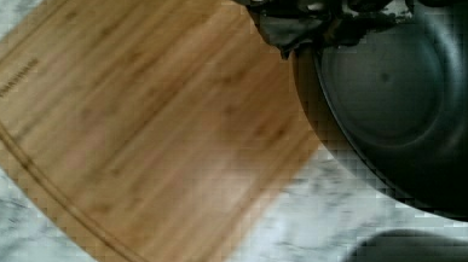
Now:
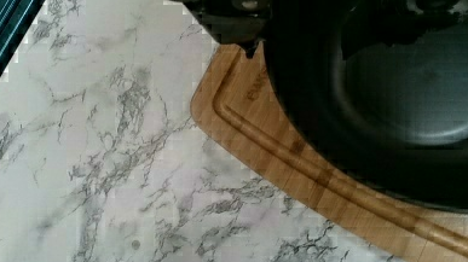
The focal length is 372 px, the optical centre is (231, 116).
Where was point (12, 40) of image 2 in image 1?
out of view
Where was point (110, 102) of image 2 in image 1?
out of view
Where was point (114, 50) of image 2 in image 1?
out of view
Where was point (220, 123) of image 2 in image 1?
out of view
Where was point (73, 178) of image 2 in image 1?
out of view
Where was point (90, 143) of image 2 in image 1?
out of view
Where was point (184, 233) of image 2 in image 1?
out of view
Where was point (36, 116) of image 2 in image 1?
out of view
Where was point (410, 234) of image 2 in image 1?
[62, 209]
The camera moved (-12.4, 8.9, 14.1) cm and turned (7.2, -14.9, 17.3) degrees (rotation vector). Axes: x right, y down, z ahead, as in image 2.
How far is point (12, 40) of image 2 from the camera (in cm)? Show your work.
Same point in image 1: out of view, so can't triangulate
Estimated depth ≈ 36.2 cm
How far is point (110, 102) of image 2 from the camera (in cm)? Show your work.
Same point in image 1: out of view, so can't triangulate
Estimated depth ≈ 30.6 cm
